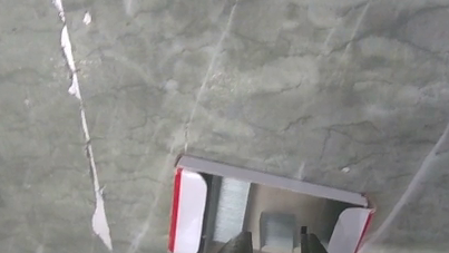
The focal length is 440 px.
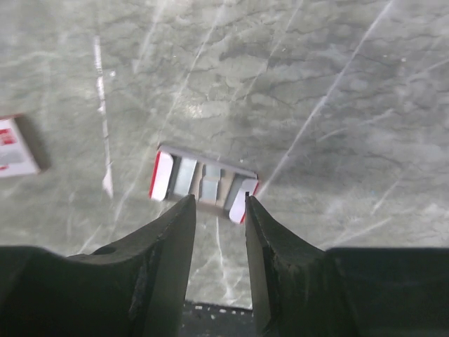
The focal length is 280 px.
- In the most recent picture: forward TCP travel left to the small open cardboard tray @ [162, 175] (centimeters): 3.1
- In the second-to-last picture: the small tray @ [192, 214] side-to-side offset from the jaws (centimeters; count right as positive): -3.0
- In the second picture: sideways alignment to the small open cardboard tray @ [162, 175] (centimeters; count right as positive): -4.0
